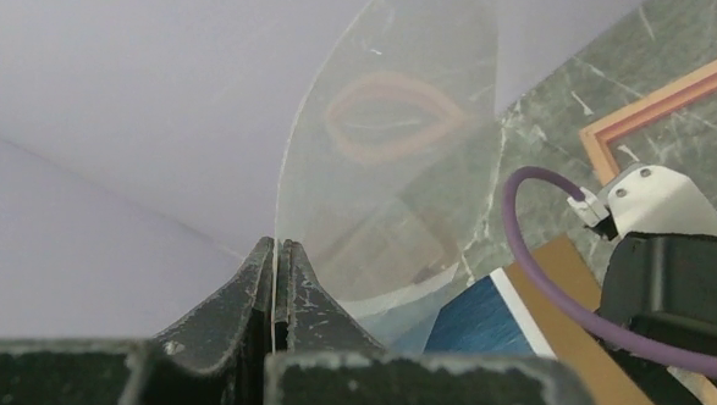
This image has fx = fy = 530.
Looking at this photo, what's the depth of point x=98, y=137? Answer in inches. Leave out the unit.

25.2

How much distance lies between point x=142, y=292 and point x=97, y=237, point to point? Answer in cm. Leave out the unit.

9.0

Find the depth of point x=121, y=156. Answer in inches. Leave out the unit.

26.3

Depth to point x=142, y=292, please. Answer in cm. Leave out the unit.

63.5

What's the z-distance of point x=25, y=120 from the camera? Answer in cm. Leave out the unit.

60.2

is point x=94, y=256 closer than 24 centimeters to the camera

no

